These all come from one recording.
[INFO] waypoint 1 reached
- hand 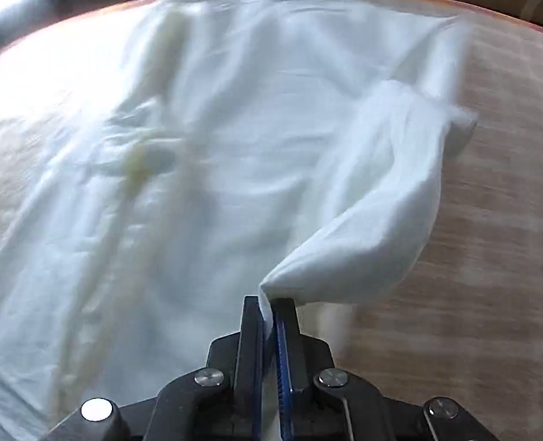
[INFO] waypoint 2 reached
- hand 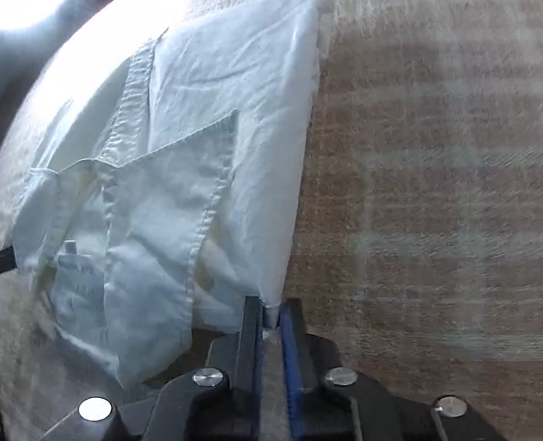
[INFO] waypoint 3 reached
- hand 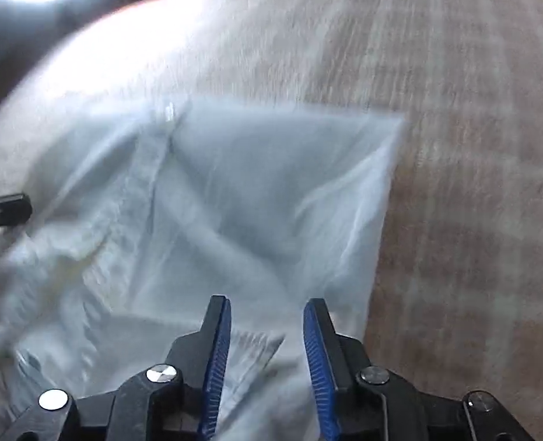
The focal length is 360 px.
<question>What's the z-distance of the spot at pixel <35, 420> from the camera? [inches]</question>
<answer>2.3 in</answer>
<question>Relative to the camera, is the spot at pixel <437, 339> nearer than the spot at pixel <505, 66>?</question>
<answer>Yes</answer>
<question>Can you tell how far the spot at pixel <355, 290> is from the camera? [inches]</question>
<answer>6.0 in</answer>
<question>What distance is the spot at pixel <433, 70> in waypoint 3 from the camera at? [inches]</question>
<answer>8.7 in</answer>
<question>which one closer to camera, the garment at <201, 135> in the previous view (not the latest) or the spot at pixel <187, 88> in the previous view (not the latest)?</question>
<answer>The garment at <201, 135> in the previous view (not the latest)</answer>
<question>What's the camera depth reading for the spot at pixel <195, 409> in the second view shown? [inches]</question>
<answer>2.7 in</answer>
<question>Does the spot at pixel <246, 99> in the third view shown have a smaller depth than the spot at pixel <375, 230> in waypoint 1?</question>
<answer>No</answer>
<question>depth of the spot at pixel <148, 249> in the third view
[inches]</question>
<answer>8.1 in</answer>
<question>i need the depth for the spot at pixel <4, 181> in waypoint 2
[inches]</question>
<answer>17.3 in</answer>
